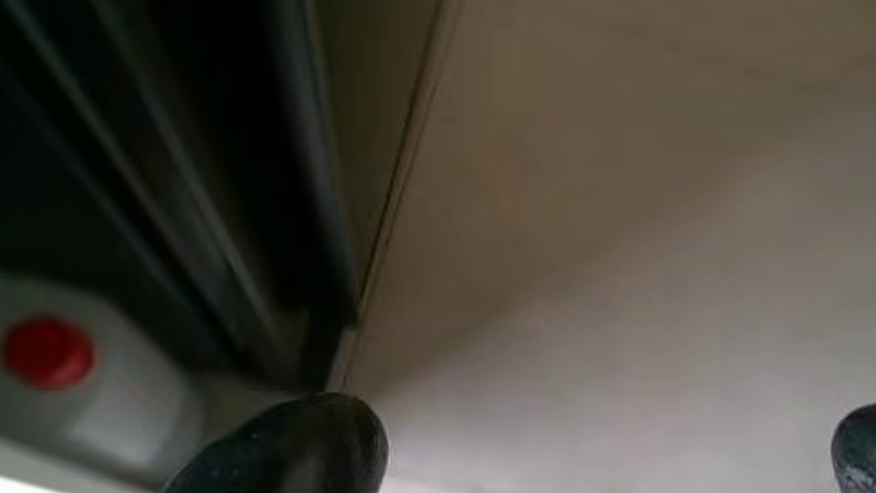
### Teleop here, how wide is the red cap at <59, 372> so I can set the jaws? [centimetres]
5.5

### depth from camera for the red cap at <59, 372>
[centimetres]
44.9

